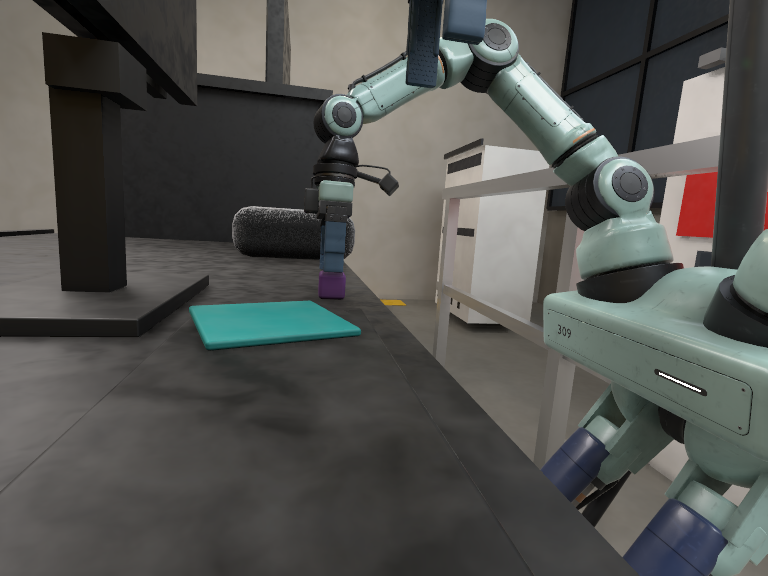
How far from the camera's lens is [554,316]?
2.252 ft

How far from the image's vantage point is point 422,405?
237mm

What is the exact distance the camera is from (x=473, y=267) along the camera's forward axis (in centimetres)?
349.5

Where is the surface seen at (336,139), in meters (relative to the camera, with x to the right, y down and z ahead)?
(-0.071, -0.223, 0.612)

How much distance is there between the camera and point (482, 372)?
2.666 metres

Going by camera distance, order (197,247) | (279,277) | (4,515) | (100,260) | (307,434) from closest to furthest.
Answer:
1. (4,515)
2. (307,434)
3. (100,260)
4. (279,277)
5. (197,247)

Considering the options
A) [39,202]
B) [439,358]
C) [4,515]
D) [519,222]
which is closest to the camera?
[4,515]

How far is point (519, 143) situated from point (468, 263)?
2.290 metres

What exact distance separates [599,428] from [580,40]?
5.323 meters

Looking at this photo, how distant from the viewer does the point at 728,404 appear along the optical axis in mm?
409

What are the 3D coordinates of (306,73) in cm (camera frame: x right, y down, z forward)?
(-83.6, -231.5, 439.7)

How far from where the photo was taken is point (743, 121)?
1.679ft

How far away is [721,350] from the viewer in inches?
16.52

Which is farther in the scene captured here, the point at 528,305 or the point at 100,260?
the point at 528,305

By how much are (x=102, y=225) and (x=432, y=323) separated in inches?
139.51

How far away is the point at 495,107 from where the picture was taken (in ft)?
15.961

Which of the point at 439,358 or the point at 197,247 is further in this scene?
the point at 439,358

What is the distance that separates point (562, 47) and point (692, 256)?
175.68 inches

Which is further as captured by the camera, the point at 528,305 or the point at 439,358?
the point at 528,305

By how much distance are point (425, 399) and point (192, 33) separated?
761 millimetres

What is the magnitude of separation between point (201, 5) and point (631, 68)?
4.270 m

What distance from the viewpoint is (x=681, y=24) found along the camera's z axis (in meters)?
3.383

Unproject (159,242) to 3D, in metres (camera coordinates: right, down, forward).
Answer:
(-0.780, -0.158, 1.416)
